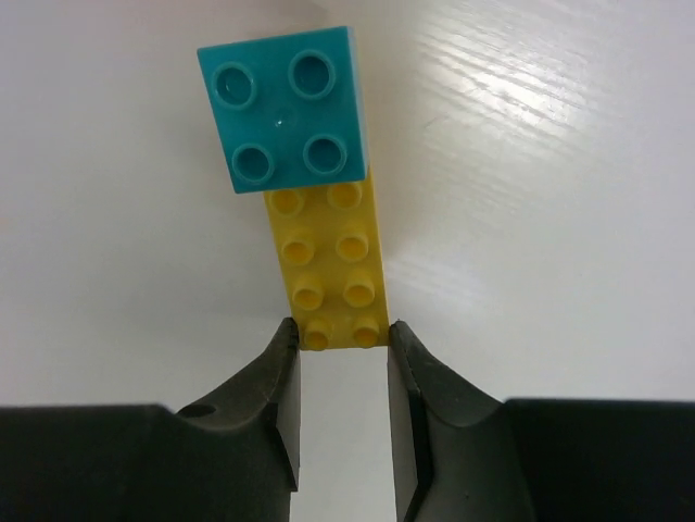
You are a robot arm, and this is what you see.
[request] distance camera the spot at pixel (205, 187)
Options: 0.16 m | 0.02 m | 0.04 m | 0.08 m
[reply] 0.16 m
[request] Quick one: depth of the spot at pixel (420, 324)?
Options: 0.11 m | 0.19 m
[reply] 0.19 m
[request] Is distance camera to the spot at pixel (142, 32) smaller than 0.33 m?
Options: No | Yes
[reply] Yes
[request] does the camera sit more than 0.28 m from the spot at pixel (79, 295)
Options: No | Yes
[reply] No
